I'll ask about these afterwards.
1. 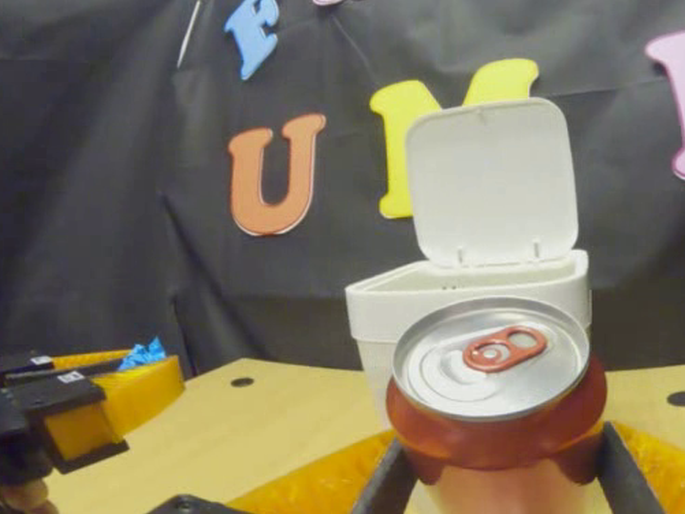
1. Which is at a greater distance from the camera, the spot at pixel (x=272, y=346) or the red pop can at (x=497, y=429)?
The spot at pixel (x=272, y=346)
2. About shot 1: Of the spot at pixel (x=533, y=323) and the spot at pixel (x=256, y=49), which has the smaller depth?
The spot at pixel (x=533, y=323)
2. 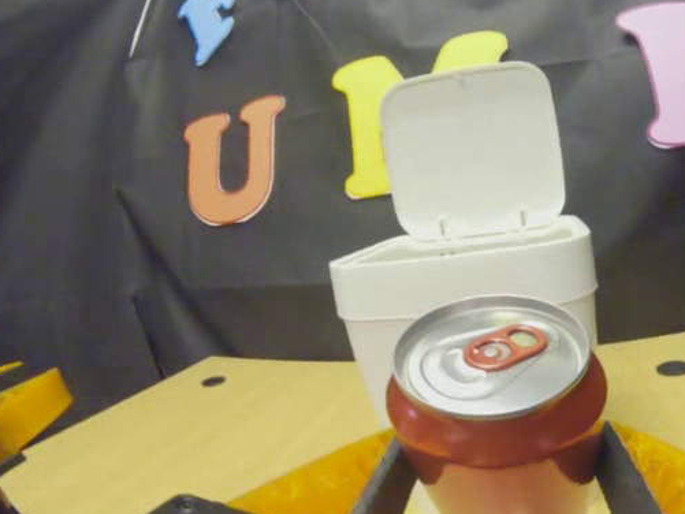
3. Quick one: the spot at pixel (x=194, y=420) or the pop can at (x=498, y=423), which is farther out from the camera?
The spot at pixel (x=194, y=420)
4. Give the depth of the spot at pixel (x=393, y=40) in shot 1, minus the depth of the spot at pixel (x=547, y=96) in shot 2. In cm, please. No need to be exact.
44 centimetres
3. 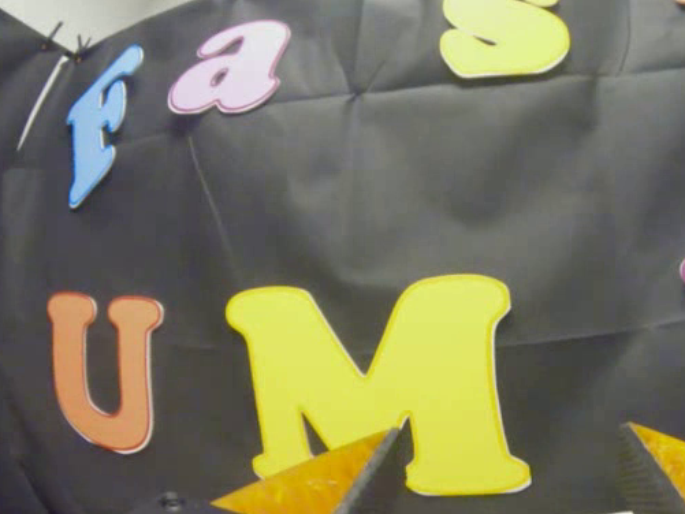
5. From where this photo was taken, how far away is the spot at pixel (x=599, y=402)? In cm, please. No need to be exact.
37 centimetres
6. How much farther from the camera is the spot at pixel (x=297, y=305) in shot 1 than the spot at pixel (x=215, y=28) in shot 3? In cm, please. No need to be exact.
29 centimetres
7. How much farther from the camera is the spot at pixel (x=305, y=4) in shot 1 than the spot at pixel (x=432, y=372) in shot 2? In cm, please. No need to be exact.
85 centimetres
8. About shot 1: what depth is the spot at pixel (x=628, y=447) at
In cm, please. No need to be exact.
10 centimetres
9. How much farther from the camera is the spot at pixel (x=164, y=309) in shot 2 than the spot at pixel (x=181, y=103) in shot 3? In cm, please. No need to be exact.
44 centimetres
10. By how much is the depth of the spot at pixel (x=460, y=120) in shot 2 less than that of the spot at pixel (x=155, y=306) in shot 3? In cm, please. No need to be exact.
17 centimetres
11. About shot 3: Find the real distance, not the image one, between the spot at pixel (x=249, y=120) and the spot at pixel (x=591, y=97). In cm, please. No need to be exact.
47 centimetres
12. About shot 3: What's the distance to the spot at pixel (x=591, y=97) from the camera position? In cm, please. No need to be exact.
45 centimetres
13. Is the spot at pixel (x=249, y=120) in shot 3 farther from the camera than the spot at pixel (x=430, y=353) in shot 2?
Yes
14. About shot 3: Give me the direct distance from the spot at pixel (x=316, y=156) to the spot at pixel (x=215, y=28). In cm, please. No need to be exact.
44 centimetres
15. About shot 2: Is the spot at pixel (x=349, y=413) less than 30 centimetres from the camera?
No
